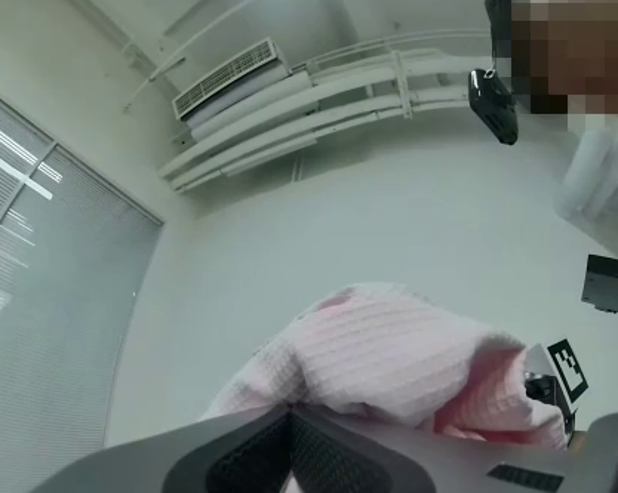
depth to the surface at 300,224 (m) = 1.49
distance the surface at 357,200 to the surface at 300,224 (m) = 0.40
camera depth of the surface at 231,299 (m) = 1.36
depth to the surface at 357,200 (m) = 1.42
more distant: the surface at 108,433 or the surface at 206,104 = surface at 206,104
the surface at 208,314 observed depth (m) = 1.37
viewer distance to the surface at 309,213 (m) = 1.52
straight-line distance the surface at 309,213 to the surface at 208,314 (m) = 0.97
